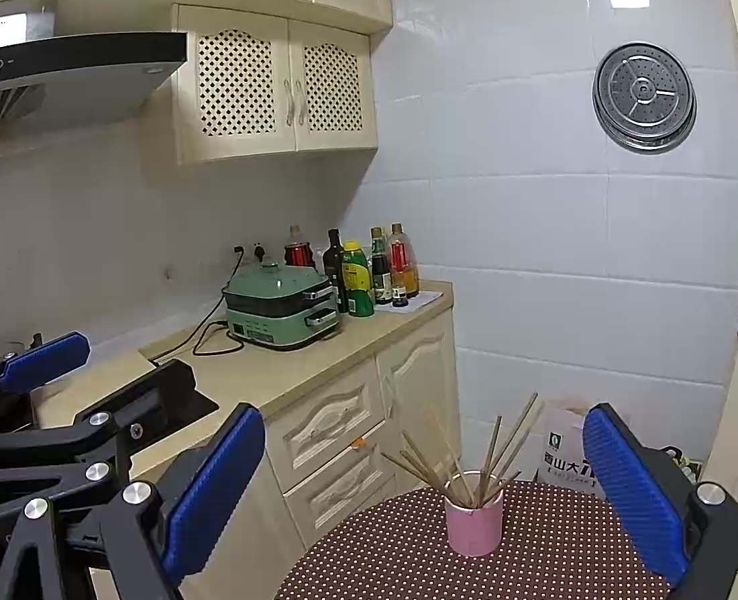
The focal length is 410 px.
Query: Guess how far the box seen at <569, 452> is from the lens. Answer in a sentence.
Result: In this image, the depth of the box seen at <569, 452> is roughly 104.1 cm.
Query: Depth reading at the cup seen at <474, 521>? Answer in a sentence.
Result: The camera sees the cup seen at <474, 521> at a depth of 45.8 cm.
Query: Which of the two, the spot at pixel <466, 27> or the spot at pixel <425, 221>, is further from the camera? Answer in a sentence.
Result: When the spot at pixel <466, 27> and the spot at pixel <425, 221> are compared by camera distance, the farther is the spot at pixel <425, 221>.
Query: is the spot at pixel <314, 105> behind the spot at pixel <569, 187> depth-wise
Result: yes
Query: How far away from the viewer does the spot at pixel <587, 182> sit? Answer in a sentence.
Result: The spot at pixel <587, 182> appears at a camera distance of 95.5 cm.
